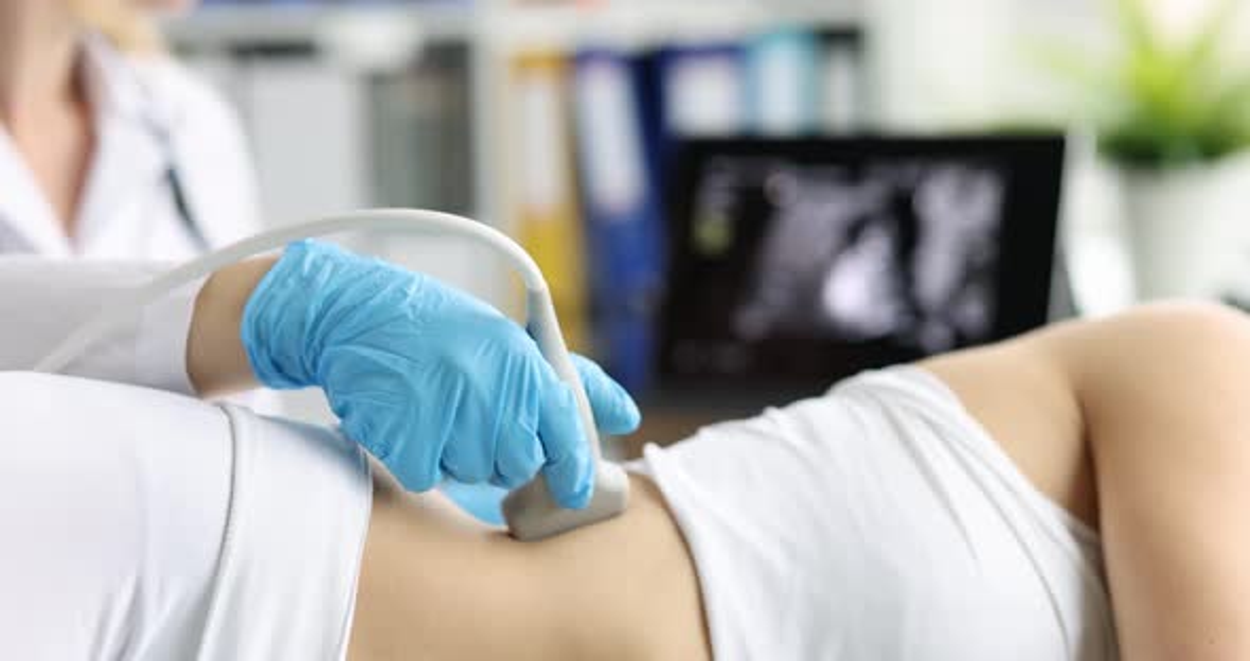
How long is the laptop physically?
Approx. 0.30 m
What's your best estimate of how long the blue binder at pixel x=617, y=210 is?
Approx. 0.32 m
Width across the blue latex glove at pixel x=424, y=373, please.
Approx. 0.09 m
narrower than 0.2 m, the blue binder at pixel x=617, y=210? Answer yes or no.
Yes
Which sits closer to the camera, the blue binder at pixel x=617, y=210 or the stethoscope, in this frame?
The stethoscope
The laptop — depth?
Approx. 1.48 m
